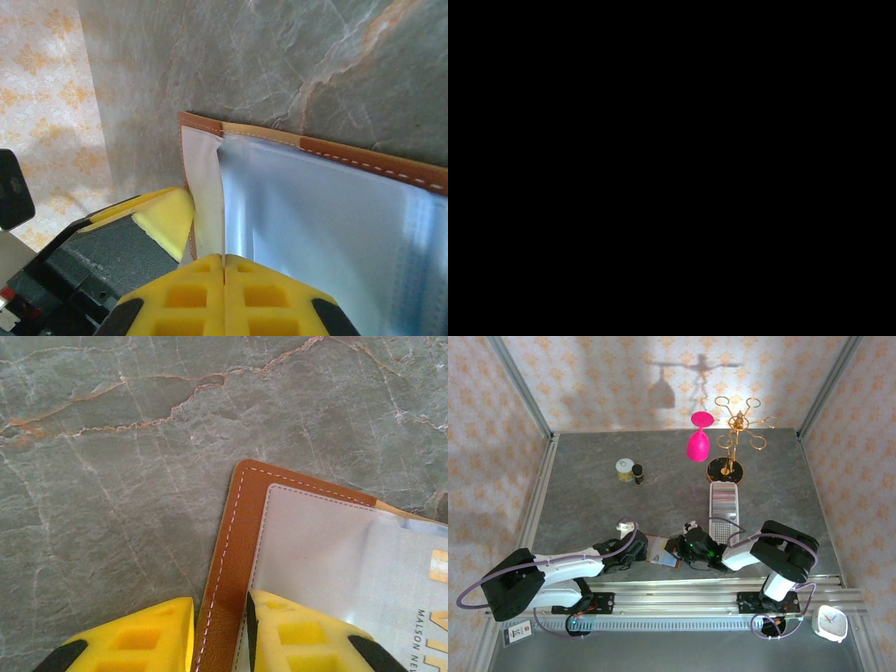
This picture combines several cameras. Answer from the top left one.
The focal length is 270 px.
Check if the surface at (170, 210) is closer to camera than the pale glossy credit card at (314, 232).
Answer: no
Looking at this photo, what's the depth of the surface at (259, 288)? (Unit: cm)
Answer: 7.1 centimeters
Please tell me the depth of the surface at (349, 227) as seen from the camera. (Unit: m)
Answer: 0.072 meters
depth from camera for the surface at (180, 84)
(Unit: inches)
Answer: 6.5 inches
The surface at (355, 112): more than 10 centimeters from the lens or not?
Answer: no
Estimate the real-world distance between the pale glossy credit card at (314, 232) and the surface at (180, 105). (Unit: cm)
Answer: 11.8 centimeters
